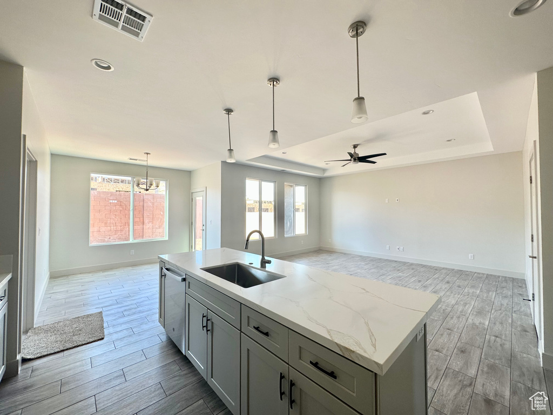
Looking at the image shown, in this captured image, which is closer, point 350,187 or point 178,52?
point 178,52

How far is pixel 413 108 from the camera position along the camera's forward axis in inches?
106

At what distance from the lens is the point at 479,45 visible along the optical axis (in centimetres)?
168

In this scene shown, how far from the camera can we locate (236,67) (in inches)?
78.5

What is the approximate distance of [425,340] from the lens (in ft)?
4.26

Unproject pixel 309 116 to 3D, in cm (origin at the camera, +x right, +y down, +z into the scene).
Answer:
(43, -118, 302)

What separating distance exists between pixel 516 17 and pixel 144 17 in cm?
234

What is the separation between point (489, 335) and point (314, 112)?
3.24 metres

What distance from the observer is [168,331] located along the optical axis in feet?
7.97

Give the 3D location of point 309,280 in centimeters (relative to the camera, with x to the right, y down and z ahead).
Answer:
(24, 54, 171)

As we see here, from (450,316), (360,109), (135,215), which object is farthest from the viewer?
(135,215)

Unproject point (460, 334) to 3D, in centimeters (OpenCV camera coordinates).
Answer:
(207, 142, 259)

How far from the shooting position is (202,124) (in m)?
3.29

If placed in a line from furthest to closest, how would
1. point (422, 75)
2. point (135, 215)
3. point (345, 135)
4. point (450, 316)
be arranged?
point (135, 215) → point (345, 135) → point (450, 316) → point (422, 75)

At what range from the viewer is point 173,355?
226 cm

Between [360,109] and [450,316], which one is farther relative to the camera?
[450,316]

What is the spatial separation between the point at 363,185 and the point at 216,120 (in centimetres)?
539

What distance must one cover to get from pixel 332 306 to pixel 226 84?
2156 mm

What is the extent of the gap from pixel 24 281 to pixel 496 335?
5.38m

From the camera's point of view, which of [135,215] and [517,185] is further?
[135,215]

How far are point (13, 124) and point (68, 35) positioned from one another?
978 millimetres

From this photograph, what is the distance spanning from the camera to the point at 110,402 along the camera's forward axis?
171cm

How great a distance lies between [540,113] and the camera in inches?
80.1
